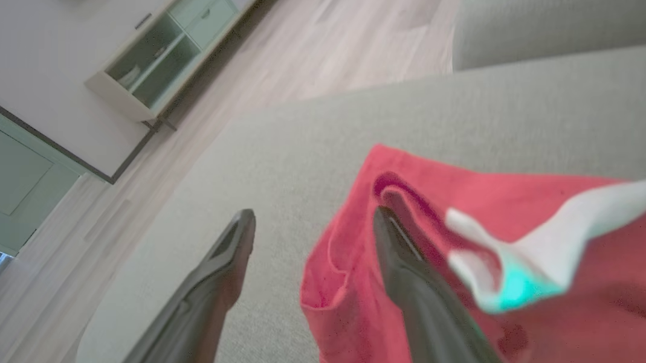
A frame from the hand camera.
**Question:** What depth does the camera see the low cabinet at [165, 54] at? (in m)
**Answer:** 1.872

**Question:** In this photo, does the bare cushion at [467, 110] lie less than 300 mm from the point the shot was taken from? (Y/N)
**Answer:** Y.

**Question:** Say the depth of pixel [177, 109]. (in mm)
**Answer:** 2180

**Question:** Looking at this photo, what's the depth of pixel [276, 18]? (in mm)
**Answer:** 2171

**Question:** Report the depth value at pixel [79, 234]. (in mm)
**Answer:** 1763

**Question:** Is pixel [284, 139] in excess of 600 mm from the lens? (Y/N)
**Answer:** N.

